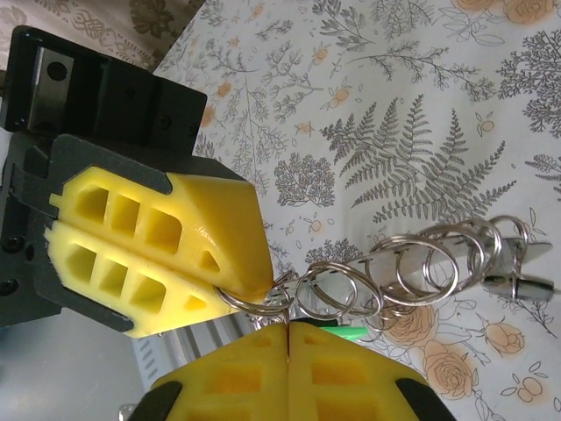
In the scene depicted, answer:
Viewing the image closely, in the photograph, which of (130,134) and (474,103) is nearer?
(130,134)

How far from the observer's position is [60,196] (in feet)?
0.322

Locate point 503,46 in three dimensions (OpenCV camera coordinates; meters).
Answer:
(0.155, -0.116, 0.238)

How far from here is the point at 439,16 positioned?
27.3cm

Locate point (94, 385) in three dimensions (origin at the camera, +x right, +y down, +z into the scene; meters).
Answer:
(-0.230, 0.213, 0.412)

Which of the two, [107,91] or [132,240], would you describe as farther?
[107,91]

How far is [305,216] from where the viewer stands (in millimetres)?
298

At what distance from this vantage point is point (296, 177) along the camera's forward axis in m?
0.314

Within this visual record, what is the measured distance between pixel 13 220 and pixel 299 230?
8.47 inches

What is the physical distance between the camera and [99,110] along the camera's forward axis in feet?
0.405

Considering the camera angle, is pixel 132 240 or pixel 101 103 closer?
pixel 132 240

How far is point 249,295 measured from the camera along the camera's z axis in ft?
0.301

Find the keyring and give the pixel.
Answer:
(379,303)

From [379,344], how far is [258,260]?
0.173 metres

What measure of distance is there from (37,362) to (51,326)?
5.1 cm

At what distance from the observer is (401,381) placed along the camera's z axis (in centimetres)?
6.1

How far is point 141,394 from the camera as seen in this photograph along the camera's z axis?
0.360 meters

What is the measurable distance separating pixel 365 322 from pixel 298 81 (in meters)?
0.237
